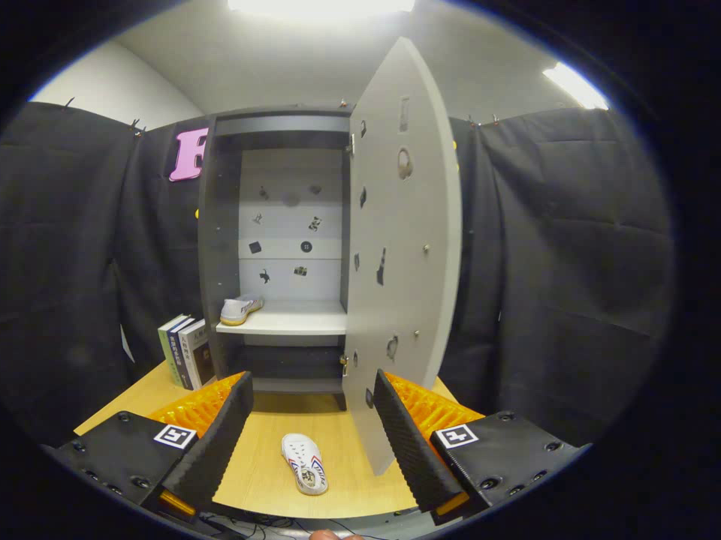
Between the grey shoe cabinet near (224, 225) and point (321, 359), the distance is 51.0 cm.
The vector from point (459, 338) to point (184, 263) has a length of 104.2 cm.
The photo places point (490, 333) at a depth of 84.7 cm.
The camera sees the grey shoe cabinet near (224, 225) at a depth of 56.5 cm.
